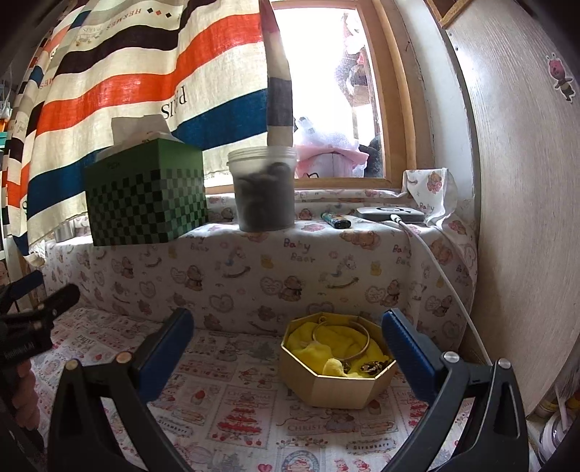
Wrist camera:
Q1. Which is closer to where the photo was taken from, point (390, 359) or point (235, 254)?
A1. point (390, 359)

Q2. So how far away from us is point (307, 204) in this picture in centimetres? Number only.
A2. 35.8

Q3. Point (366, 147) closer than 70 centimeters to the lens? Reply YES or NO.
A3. YES

